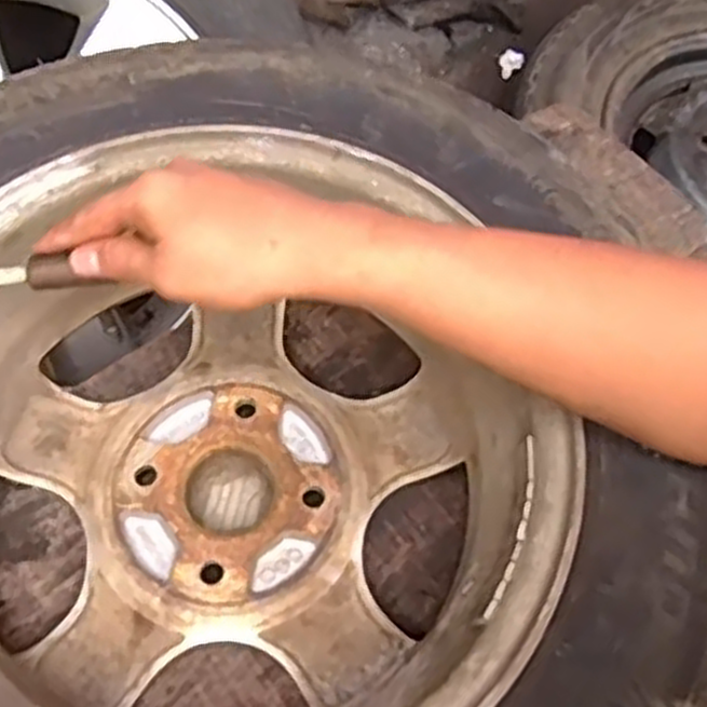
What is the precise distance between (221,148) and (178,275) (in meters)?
0.148

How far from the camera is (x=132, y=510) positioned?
1.693 ft

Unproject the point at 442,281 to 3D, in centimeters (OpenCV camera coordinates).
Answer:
(3.8, -3.2, 37.4)

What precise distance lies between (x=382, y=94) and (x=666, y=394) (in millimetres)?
250

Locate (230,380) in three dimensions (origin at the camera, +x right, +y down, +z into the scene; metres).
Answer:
(-0.078, 0.016, 0.555)

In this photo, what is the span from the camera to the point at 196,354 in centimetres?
56.3

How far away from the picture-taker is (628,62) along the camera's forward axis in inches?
38.74

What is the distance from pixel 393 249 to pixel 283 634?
24.0cm

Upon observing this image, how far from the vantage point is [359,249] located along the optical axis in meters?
0.374

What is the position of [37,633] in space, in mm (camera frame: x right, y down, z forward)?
(-181, 159, 519)

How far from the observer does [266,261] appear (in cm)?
37.7

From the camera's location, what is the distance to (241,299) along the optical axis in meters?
0.386

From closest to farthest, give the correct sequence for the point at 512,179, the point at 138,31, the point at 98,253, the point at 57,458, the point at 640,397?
the point at 640,397
the point at 98,253
the point at 512,179
the point at 57,458
the point at 138,31

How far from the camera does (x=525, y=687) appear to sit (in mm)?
373

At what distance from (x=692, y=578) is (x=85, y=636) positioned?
0.317 m

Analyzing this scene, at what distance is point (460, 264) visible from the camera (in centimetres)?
37.1

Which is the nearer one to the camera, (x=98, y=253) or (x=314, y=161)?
(x=98, y=253)

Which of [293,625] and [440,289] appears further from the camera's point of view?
[293,625]

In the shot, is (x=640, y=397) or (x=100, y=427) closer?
(x=640, y=397)

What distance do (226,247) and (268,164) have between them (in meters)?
0.144

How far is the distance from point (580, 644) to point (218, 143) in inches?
12.97

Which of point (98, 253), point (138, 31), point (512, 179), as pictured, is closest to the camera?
point (98, 253)

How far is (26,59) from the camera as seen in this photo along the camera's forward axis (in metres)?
0.696
